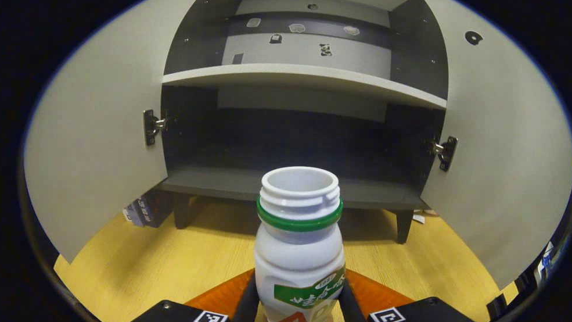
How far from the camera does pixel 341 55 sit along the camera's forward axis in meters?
0.448

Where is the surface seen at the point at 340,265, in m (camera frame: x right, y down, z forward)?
(0.028, 0.062, 0.080)

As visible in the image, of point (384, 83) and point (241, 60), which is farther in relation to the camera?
point (241, 60)

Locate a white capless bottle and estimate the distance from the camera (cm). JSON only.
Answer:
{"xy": [299, 249], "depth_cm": 7.1}

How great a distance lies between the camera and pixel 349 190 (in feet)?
0.902

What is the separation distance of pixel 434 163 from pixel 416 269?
0.225m

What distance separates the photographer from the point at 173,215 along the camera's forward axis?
362 mm

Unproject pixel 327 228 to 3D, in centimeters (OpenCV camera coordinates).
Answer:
(1.8, 3.2, 7.2)

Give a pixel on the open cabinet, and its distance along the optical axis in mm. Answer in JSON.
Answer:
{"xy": [299, 76], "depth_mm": 235}

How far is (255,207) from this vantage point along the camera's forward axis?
0.414 m

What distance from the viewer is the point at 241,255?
0.910 ft

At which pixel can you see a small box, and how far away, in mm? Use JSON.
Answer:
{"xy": [140, 209], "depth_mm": 298}

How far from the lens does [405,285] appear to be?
19.3 centimetres

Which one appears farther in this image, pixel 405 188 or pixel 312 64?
pixel 312 64

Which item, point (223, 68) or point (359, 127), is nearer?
point (223, 68)

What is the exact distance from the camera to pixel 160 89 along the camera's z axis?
0.751ft

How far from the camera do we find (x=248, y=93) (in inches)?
18.74

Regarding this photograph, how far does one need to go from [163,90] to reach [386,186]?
0.428m

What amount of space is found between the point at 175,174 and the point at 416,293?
485 mm

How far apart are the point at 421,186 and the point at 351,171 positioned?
14.3cm
